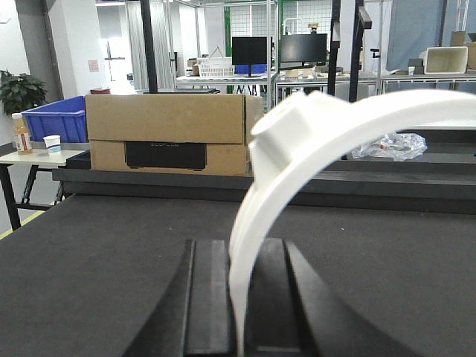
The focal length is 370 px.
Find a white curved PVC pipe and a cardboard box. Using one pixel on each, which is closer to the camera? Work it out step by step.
White curved PVC pipe: pixel (309, 130), depth ≈ 8.5 cm
Cardboard box: pixel (146, 133), depth ≈ 101.7 cm
Depths: 8.5 < 101.7
Closer to the camera: white curved PVC pipe
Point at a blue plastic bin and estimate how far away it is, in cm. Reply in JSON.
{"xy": [62, 118], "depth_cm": 168.1}
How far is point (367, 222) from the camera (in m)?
0.86
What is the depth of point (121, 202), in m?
1.04
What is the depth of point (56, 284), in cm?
69.4
